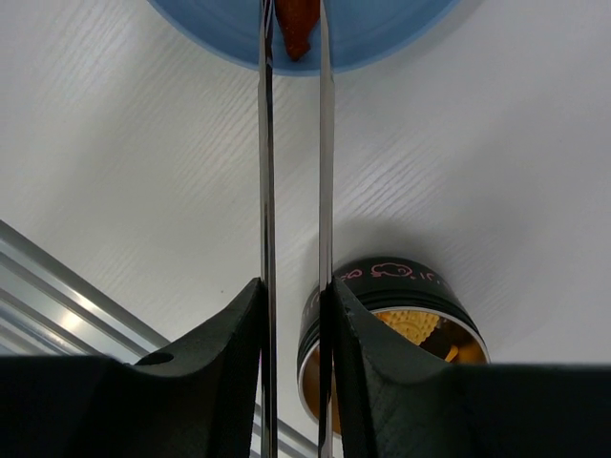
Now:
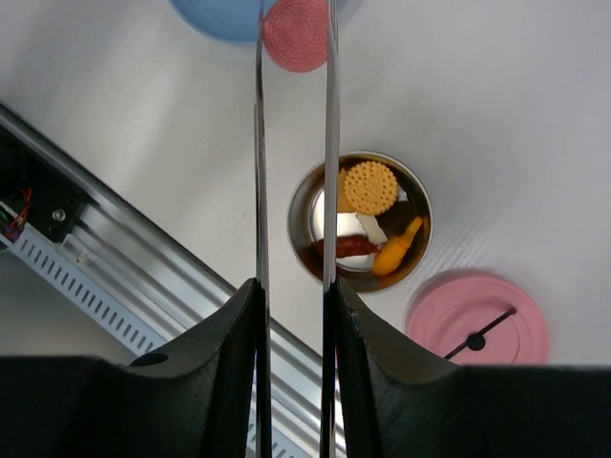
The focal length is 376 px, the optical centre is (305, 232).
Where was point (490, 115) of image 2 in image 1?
[570, 231]
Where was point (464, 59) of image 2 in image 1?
[571, 154]
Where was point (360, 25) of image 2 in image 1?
[447, 63]
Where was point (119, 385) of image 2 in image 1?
on the gripper
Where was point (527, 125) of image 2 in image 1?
[606, 250]
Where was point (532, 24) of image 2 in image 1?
out of view
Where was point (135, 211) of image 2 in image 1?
[51, 260]
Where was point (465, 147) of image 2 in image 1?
[526, 261]
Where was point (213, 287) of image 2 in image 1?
hidden
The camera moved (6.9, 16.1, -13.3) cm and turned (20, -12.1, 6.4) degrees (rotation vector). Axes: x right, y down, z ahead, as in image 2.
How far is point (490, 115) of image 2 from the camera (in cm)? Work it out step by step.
Same point in image 1: (570, 231)
Lens distortion: small
Without the rotation = (570, 231) rotated by (-20, 12.1, -6.4) degrees = (739, 338)
Parallax in x = 739 − 490 = 249 px
Pixels from centre = 739 − 305 = 434 px
Depth = (focal length × move right − pixels from centre × move ahead) / parallax = (376 × 6.9 − 434 × (-13.3)) / 249 = (2594.4 − (-5772.2)) / 249 = 8366.6 / 249 = 33.6 cm
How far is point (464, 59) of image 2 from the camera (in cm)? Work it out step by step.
Same point in image 1: (571, 154)
Lens distortion: small
Without the rotation = (571, 154) rotated by (-20, 12.1, -6.4) degrees = (697, 246)
Parallax in x = 697 − 464 = 233 px
Pixels from centre = 697 − 305 = 392 px
Depth = (focal length × move right − pixels from centre × move ahead) / parallax = (376 × 6.9 − 392 × (-13.3)) / 233 = (2594.4 − (-5213.6)) / 233 = 7808 / 233 = 33.5 cm
